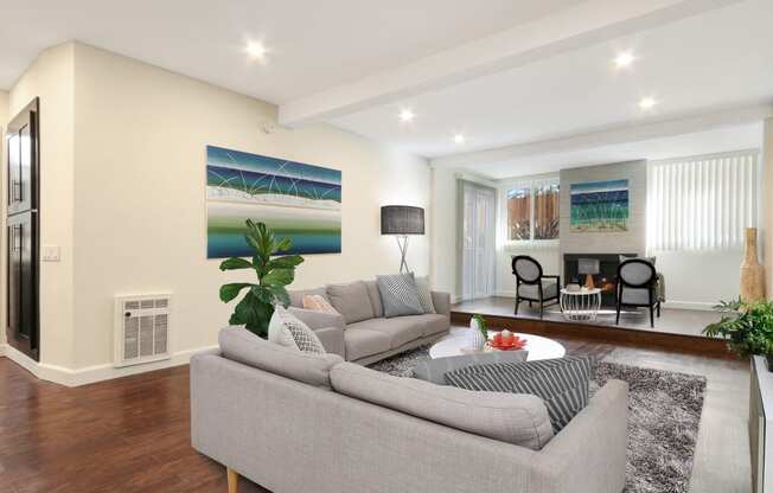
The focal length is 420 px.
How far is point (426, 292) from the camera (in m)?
4.586
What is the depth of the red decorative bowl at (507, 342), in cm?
310.2
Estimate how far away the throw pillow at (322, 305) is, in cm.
356.6
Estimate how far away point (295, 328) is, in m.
2.008
